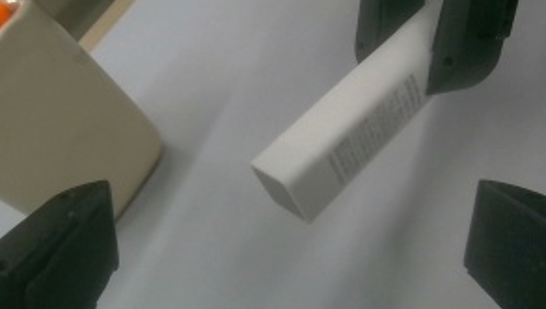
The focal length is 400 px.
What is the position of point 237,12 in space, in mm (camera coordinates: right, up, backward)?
(-28, 110, -315)

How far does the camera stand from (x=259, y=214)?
188 millimetres

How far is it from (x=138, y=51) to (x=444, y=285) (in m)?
0.302

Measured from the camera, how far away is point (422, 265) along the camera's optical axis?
5.78 inches

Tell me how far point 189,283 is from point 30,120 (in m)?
0.102

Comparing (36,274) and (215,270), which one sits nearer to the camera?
(36,274)

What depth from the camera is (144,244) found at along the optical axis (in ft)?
0.674

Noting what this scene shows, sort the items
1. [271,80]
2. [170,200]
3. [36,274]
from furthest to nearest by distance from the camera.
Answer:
[271,80] → [170,200] → [36,274]

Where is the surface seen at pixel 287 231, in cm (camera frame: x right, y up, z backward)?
(0.6, -3.4, -17.7)

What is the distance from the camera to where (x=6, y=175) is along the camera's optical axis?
6.72 inches

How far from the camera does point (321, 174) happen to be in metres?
0.112

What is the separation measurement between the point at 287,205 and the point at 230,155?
0.357 ft

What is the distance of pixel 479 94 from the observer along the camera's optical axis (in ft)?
0.600

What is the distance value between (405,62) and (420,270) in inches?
2.91

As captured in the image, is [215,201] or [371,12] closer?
[371,12]

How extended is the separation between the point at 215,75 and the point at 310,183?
183 mm

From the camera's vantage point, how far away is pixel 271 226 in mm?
183

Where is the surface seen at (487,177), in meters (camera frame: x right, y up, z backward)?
(0.081, -0.009, -0.158)

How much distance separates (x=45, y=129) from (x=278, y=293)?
126 millimetres

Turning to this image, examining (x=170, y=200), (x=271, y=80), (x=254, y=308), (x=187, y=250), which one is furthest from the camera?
(x=271, y=80)

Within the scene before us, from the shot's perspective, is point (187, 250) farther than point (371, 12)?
Yes

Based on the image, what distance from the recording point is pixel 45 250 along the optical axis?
64 mm

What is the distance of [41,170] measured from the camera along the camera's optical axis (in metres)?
0.180
